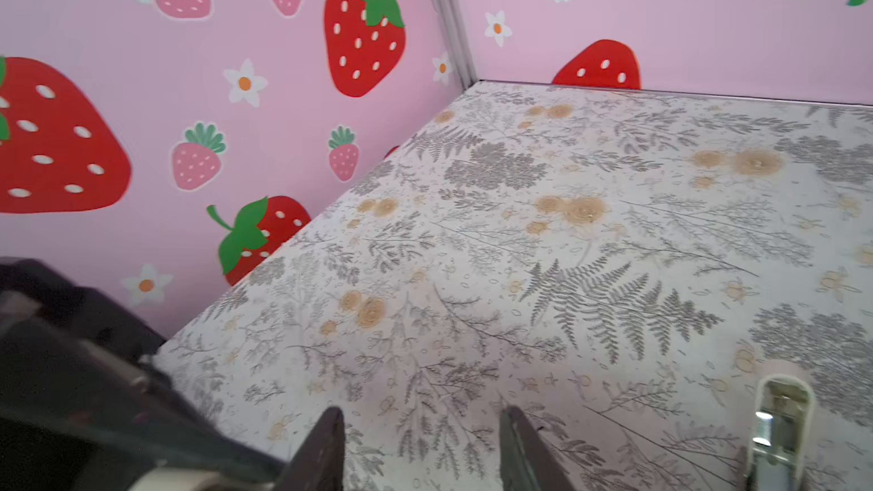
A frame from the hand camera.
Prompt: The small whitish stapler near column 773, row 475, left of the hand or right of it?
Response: right

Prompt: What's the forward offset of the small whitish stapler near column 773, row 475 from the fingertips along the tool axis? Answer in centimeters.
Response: approximately 6.1 centimeters

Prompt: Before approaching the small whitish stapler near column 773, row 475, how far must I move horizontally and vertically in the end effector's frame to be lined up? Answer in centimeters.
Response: right by 19.4 centimeters and down by 12.6 centimeters

